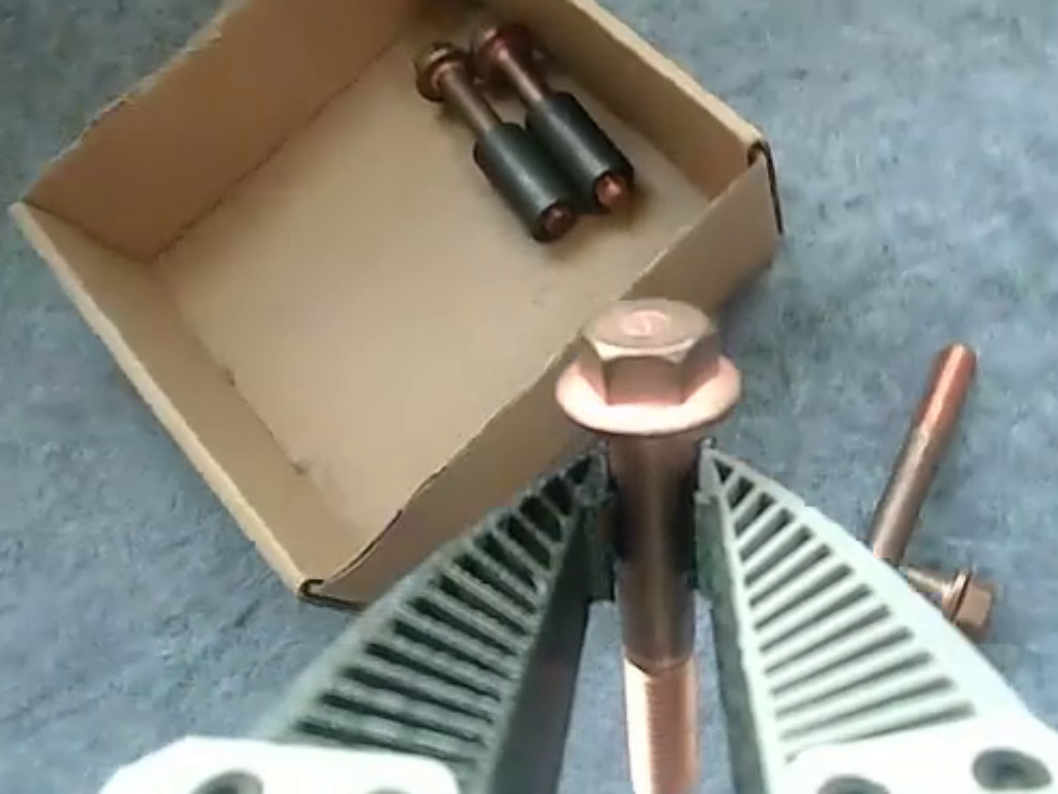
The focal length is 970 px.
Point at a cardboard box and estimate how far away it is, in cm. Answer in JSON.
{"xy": [277, 237], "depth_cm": 30.7}
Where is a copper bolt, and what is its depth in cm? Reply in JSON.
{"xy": [651, 378], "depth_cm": 10.3}
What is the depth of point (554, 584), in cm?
10.1
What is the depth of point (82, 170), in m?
0.28
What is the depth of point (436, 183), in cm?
30.4
